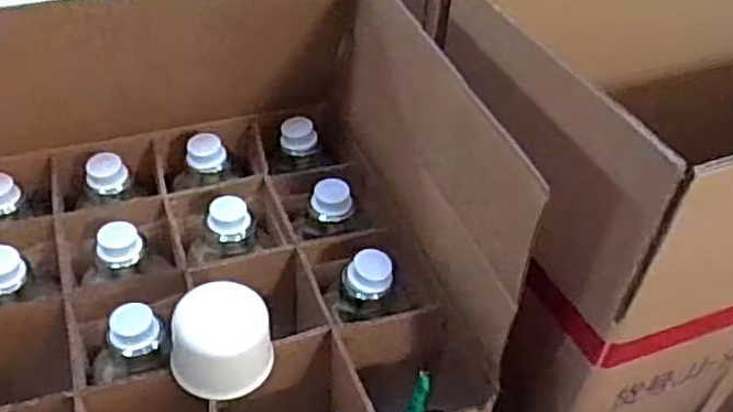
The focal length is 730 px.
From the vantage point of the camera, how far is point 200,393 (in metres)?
0.582

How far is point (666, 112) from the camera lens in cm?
114.3

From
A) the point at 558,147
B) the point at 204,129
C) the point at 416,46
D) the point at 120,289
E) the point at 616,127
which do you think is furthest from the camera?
the point at 204,129

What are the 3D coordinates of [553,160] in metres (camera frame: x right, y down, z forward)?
(0.141, -0.034, 0.562)

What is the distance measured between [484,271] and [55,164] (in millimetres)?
499

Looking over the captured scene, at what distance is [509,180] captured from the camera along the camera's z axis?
1.683 feet

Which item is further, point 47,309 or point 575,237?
point 47,309

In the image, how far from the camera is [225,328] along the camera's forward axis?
58.1 centimetres

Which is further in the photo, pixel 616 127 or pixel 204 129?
pixel 204 129

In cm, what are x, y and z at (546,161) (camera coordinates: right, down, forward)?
(13.8, -3.4, 56.9)

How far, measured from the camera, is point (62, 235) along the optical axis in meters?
0.717

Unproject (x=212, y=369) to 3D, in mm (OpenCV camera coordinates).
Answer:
(-123, 131, 576)

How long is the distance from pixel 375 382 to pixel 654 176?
15.14 inches

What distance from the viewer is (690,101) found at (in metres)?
1.114

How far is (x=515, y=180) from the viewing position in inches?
19.83

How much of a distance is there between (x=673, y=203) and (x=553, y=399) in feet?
0.799

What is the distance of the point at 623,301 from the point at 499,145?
141mm

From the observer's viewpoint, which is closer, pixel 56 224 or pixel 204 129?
pixel 56 224

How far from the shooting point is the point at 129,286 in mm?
688

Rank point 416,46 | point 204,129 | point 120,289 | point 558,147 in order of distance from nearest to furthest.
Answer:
1. point 558,147
2. point 416,46
3. point 120,289
4. point 204,129

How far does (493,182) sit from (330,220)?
10.83 inches

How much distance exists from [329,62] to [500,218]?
370 millimetres

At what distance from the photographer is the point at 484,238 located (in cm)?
57.4
